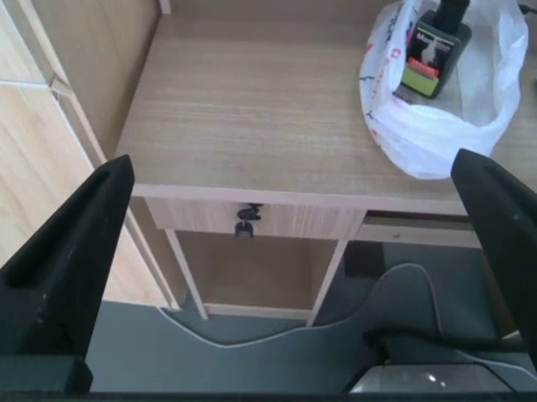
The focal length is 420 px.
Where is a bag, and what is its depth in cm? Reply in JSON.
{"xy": [421, 128], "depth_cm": 43.5}
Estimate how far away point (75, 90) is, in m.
0.457
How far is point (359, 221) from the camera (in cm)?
55.6
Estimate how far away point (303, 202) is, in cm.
49.2
